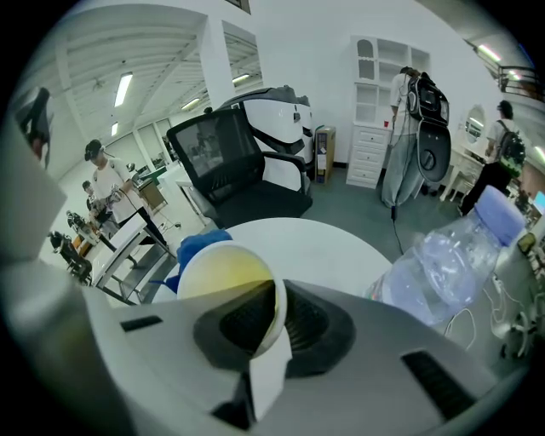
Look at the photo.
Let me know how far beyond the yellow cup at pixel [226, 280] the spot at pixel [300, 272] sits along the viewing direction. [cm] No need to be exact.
8 centimetres

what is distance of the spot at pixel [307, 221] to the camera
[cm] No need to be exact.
29 centimetres

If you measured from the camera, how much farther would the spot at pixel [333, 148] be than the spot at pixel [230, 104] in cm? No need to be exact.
84 centimetres

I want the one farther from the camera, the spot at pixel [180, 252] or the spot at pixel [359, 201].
The spot at pixel [359, 201]

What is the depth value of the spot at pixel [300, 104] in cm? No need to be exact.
112 centimetres

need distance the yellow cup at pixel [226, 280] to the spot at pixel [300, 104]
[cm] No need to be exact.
166 centimetres

